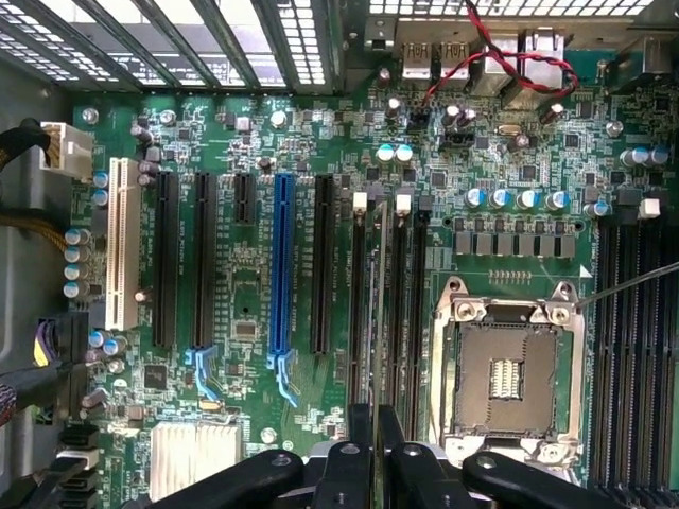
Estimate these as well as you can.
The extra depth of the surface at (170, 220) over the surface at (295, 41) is 5.0 cm.
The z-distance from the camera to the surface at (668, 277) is 20.8 cm.
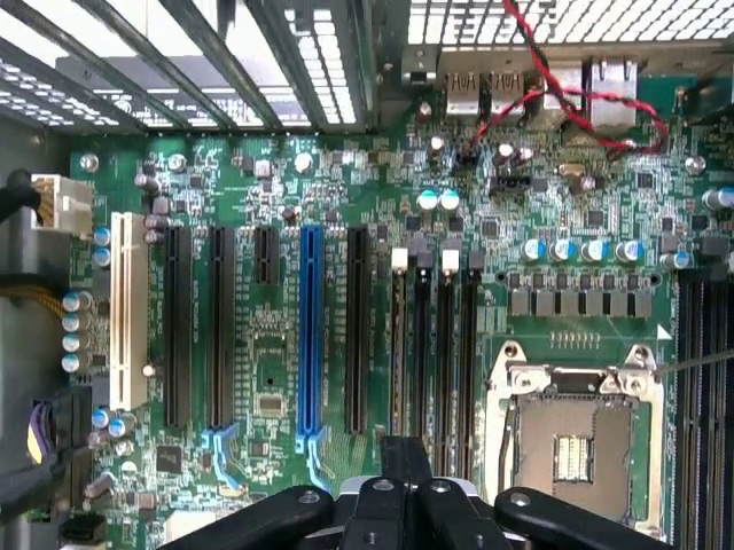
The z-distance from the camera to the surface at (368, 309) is 20.1 cm.
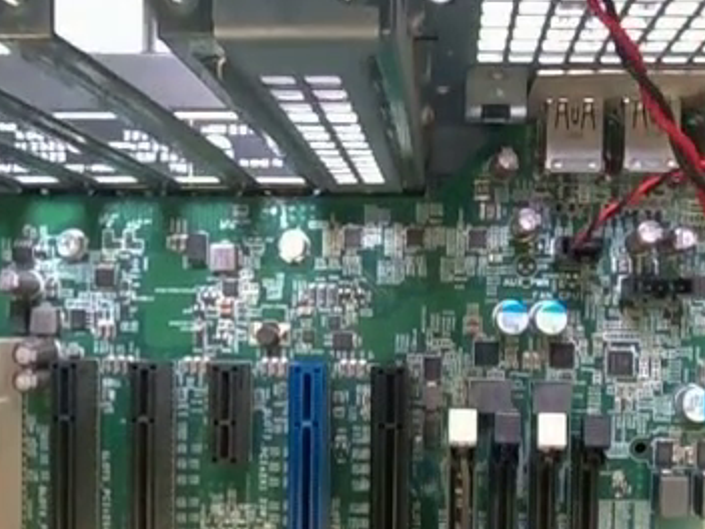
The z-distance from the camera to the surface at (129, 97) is 12.7 cm.
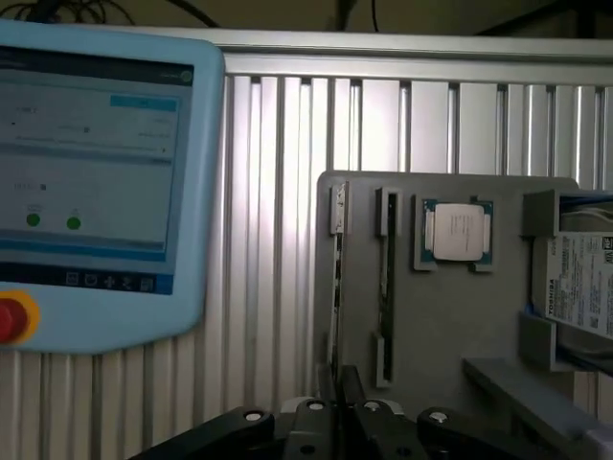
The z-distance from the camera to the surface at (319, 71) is 30.1 cm.
